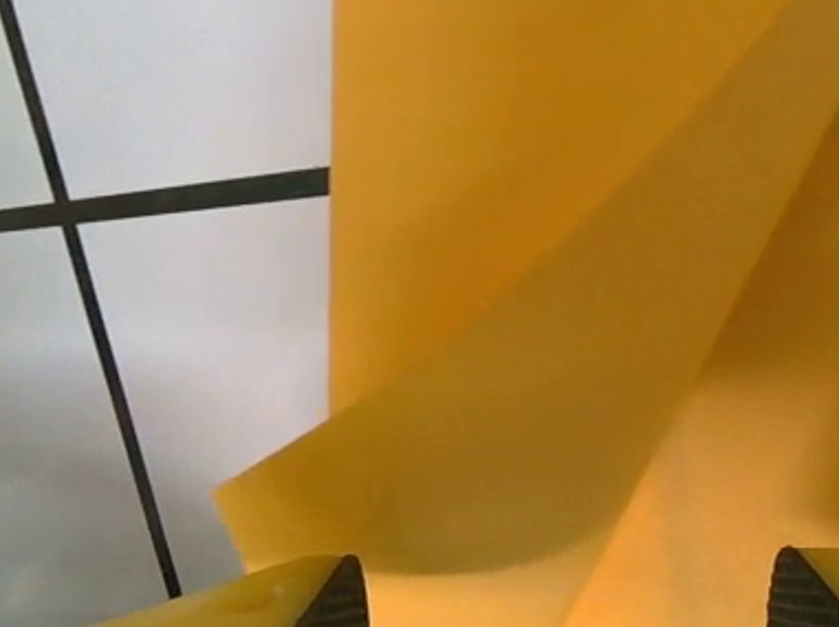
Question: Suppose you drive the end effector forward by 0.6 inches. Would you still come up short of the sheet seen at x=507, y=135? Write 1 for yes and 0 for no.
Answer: 1

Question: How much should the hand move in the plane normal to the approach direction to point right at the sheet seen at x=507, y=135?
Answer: 0.3 inches to the left, 1.6 inches up

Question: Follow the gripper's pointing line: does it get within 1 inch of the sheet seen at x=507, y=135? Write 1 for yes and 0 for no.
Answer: 0

